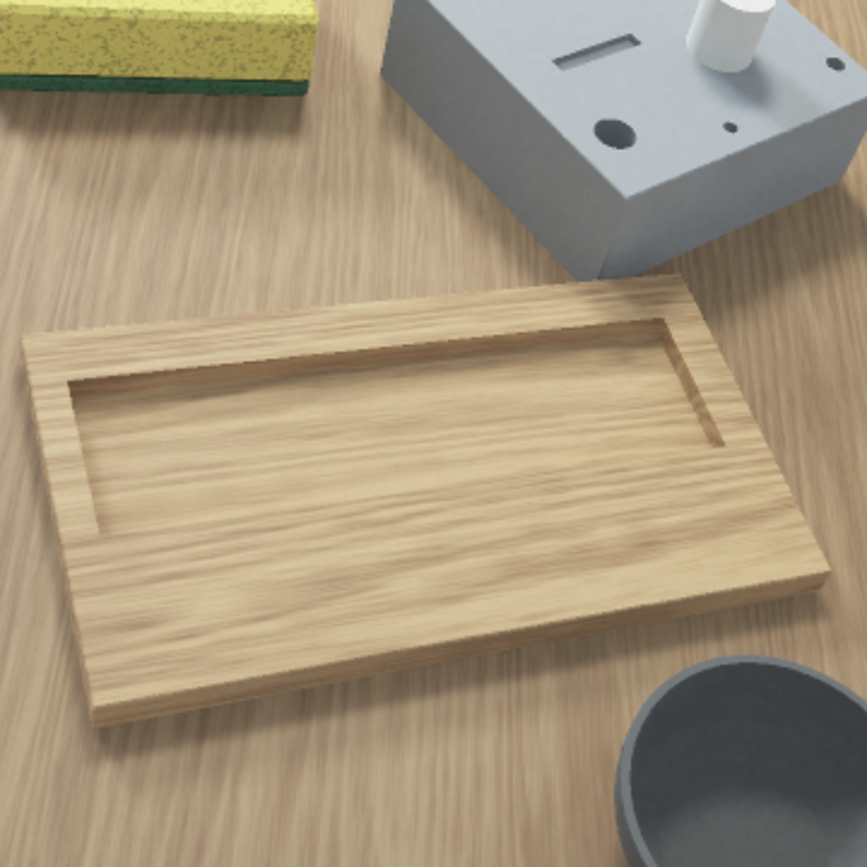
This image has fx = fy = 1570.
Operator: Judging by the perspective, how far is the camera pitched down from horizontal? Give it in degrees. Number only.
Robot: 51
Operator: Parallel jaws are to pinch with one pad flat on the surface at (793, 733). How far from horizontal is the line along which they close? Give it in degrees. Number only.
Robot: 40
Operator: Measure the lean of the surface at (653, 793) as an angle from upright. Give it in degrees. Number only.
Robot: 52
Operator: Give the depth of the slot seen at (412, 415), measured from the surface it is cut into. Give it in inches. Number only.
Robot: 0.3
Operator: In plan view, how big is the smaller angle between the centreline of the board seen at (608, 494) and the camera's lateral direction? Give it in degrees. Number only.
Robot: 17
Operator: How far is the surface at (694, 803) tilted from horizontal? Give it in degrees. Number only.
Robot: 0
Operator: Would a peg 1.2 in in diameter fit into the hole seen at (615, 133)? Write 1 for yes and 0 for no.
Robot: 0
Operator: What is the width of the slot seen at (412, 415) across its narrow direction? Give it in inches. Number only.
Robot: 2.1
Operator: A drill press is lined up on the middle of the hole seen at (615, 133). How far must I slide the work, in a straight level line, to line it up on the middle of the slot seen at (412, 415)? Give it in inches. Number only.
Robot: 4.5
